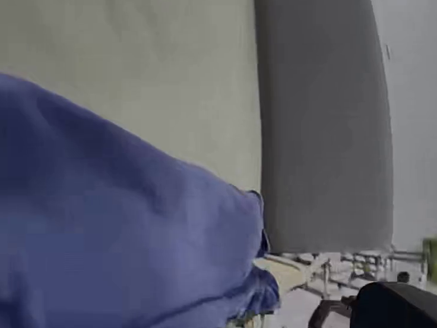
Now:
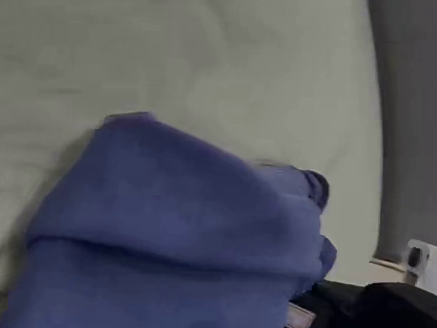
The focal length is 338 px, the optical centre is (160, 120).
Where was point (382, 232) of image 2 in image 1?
[266, 229]
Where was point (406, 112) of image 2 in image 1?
[285, 121]
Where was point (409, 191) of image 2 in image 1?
[287, 192]
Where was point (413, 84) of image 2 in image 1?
[293, 96]
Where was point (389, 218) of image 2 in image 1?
[269, 217]
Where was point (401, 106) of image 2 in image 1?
[280, 116]
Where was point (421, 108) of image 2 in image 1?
[299, 118]
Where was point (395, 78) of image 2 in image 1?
[275, 89]
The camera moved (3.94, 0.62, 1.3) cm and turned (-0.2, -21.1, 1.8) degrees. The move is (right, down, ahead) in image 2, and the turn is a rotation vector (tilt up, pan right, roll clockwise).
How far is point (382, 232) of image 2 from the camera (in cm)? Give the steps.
Match in image 1: (266, 229)
Lens distortion: too large to triangulate
Depth by eye ≈ 89.7 cm
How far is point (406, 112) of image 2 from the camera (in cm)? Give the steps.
Match in image 1: (285, 121)
Lens distortion: too large to triangulate
Depth by eye ≈ 91.9 cm
